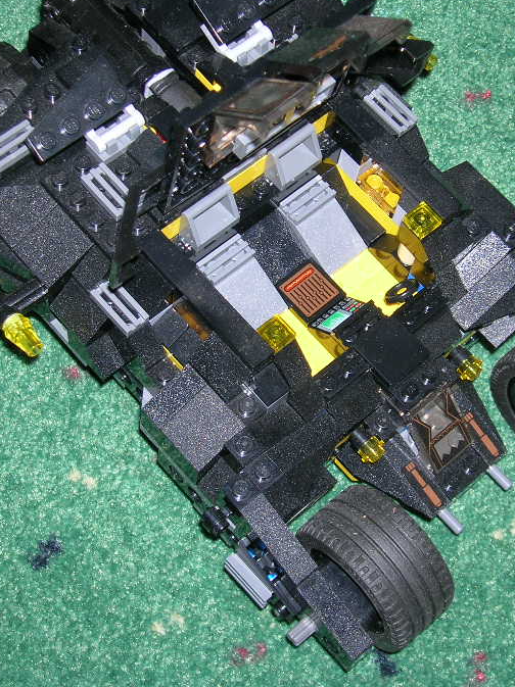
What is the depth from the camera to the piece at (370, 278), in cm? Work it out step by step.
Opposite edges: (349, 260), (392, 314)
Real size across the line of sight ~ 2.1 cm
Size in pixels = sqrt((392 - 349)**2 + (314 - 260)**2) = 69 px
Focal length ~ 1390 px
Distance = focal length * real size / size in pixels = 1390 * 2.1 / 69 = 42.3 cm
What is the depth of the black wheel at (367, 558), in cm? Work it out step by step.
Opposite edges: (333, 498), (426, 629)
Real size across the line of sight ~ 4.5 cm
Size in pixels = sqrt((426 - 333)**2 + (629 - 498)**2) = 161 px
Distance = focal length * real size / size in pixels = 1390 * 4.5 / 161 = 38.9 cm
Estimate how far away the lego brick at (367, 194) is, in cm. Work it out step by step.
Opposite edges: (325, 159), (397, 235)
Real size across the line of sight ~ 3.1 cm
Size in pixels = sqrt((397 - 325)**2 + (235 - 159)**2) = 105 px
Distance = focal length * real size / size in pixels = 1390 * 3.1 / 105 = 41.0 cm
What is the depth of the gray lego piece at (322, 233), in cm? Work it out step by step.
Opposite edges: (296, 189), (351, 261)
Real size across the line of sight ~ 2.8 cm
Size in pixels = sqrt((351 - 296)**2 + (261 - 189)**2) = 91 px
Distance = focal length * real size / size in pixels = 1390 * 2.8 / 91 = 42.8 cm
